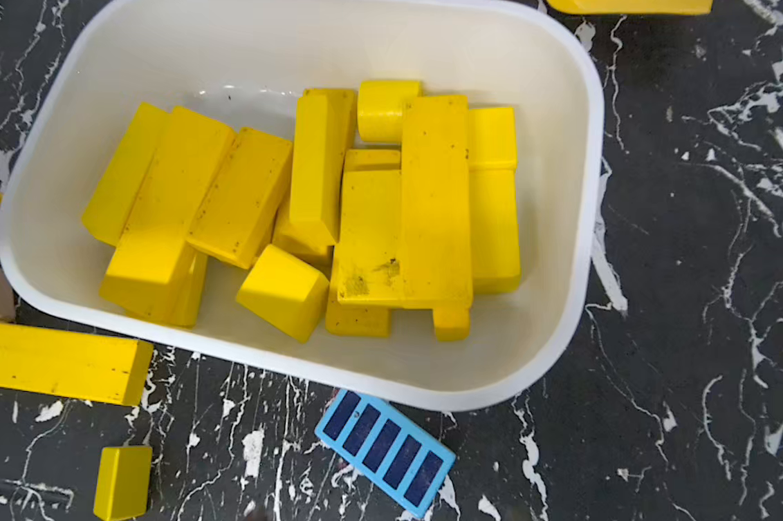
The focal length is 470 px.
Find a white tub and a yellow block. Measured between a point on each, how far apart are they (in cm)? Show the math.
White tub: pixel (212, 45), depth ≈ 25.4 cm
Yellow block: pixel (50, 361), depth ≈ 23.2 cm
Difference in the image plane ≈ 17.3 cm
Depth difference = 25.4 - 23.2 = 2.2 cm
Distance = sqrt(difference in the image plane^2 + depth difference^2) = sqrt(17.3^2 + 2.2^2) = 17.4 cm
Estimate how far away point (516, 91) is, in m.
0.226
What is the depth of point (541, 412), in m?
0.213
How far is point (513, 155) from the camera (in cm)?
21.6
